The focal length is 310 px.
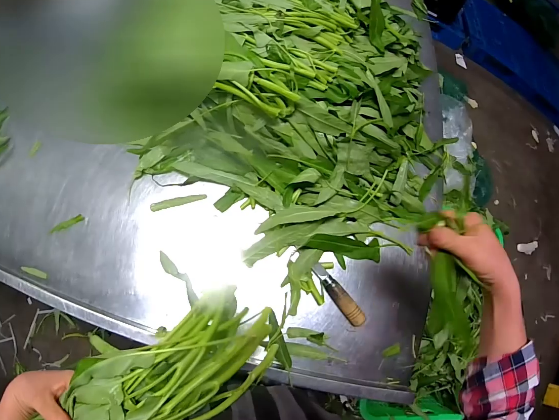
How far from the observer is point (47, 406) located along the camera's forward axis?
0.18m

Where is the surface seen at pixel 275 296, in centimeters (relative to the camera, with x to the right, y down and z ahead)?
(-0.5, 13.4, 47.2)

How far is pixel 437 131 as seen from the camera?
589 millimetres

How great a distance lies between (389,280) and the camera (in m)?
0.50

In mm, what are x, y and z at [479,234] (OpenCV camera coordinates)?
(216, 19, 283)

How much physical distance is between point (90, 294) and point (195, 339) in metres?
0.32

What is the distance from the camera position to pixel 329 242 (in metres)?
0.49

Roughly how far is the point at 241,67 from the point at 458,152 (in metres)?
0.83

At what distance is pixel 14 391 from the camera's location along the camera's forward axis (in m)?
0.20

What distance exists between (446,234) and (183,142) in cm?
43.1

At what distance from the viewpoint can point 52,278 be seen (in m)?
0.43

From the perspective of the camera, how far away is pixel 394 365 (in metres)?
0.46

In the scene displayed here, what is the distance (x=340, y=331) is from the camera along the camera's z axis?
0.46m

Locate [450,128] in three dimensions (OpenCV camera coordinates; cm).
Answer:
(60.1, -29.4, 94.9)

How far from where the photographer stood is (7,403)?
0.611ft

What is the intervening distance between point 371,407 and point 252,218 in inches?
21.71
